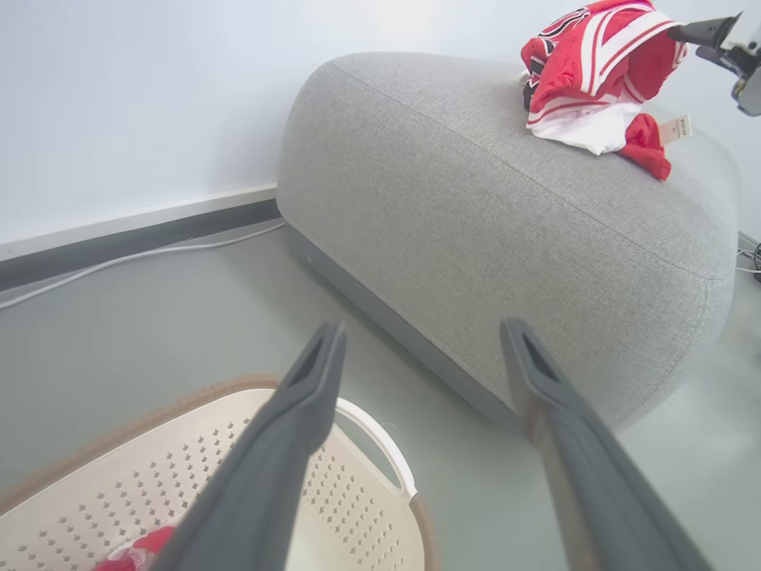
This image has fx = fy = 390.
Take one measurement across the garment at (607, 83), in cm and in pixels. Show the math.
Actual size ≈ 12.9 cm
Opposite edges: (529, 72), (657, 90)
Size in pixels = √((657 − 529)² + (90 − 72)²) = 129 px
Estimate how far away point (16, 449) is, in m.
0.332
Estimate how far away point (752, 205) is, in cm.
127.1
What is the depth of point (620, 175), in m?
0.367
